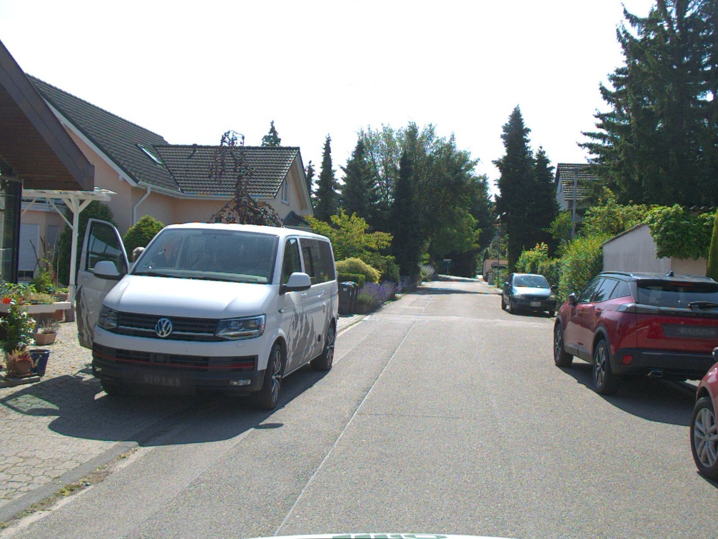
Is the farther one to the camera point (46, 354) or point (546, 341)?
point (546, 341)

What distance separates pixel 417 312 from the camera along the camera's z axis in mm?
23962

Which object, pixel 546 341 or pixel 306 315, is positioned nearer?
pixel 306 315

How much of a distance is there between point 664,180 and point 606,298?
2973 centimetres

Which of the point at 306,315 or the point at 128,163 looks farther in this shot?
the point at 128,163

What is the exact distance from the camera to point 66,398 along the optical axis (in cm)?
727

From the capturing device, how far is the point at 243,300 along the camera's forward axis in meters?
7.17

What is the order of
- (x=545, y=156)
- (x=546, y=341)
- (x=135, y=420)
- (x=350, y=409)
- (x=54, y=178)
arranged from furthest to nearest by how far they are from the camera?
(x=545, y=156) → (x=546, y=341) → (x=54, y=178) → (x=350, y=409) → (x=135, y=420)

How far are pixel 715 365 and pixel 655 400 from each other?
3.00m

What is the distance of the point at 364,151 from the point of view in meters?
52.6

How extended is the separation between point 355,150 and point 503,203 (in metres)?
11.7

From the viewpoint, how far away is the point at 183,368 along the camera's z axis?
693 cm

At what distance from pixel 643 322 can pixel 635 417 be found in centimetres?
159

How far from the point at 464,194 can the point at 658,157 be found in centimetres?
1755

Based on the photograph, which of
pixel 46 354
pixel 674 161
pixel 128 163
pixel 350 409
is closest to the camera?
pixel 350 409

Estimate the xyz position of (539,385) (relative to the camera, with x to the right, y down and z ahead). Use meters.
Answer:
(2.32, 1.42, 9.38)

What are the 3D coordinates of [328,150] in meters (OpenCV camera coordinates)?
(-1.97, -7.33, 46.83)

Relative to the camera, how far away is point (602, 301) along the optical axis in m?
9.81

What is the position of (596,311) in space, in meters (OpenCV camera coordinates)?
(3.26, 0.56, 10.00)

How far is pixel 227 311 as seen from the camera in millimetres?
7029

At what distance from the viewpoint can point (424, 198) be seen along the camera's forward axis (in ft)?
169

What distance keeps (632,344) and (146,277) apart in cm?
574

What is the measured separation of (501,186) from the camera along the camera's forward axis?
5264 cm
